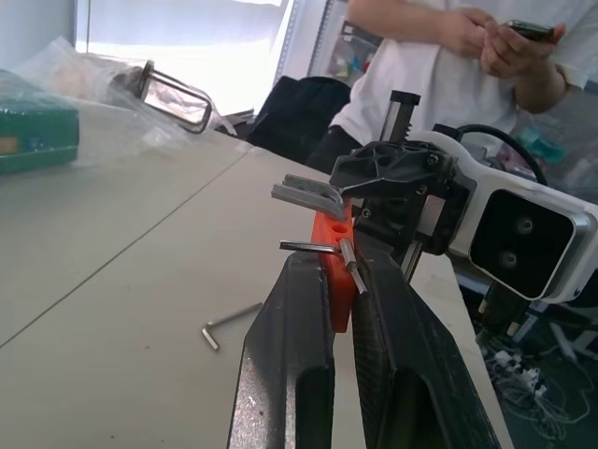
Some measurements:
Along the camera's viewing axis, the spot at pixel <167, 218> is 0.420 m out.
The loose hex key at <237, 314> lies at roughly 0.322 m from the camera.
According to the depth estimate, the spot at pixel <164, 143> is 0.548 m from the camera.
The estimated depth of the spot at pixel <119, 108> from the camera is 0.478 m.
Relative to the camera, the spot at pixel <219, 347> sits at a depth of 0.283 m.
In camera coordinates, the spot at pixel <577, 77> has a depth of 0.772 m.
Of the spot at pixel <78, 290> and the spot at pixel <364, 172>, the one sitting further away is the spot at pixel <78, 290>.
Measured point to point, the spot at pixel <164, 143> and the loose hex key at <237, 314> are 0.336 m apart.
